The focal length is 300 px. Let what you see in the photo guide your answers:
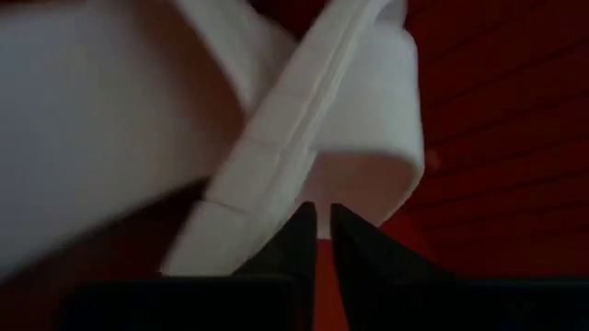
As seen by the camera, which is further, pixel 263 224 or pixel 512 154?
pixel 512 154

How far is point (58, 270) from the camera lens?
11.1 cm

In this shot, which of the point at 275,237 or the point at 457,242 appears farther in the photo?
the point at 457,242

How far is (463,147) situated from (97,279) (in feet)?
0.809

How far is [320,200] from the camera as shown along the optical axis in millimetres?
138

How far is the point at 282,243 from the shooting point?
72mm

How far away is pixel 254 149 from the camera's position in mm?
92

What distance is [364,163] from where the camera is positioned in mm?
132

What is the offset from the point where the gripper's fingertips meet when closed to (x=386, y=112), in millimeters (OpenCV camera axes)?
(26, -41, 9)

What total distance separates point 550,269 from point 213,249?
290 millimetres

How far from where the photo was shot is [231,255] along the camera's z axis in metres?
0.083

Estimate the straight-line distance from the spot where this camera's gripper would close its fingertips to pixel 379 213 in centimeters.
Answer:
4.0

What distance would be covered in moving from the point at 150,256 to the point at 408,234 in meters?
0.238

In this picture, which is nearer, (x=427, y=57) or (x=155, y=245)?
(x=155, y=245)

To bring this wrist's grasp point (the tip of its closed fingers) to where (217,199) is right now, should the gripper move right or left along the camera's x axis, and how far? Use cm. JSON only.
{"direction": "left", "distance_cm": 3.3}

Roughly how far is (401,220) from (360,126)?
0.209 metres

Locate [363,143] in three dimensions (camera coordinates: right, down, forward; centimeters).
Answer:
(2.4, -0.9, 11.0)

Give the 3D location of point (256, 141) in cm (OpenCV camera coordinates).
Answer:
(-1.3, -0.8, 9.4)

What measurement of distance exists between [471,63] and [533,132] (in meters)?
0.066

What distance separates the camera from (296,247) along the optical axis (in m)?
0.070

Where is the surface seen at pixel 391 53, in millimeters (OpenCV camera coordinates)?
(41, -50, 128)

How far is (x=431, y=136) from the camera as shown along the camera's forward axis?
236 millimetres

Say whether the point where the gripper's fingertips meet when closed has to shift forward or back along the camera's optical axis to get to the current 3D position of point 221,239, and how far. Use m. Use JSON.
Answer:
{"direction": "back", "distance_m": 0.027}

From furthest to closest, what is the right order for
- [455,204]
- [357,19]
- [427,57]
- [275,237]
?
[455,204]
[427,57]
[357,19]
[275,237]

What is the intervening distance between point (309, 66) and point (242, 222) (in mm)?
58

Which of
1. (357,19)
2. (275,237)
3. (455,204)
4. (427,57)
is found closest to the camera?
(275,237)

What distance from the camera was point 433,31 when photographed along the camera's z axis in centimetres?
19.0
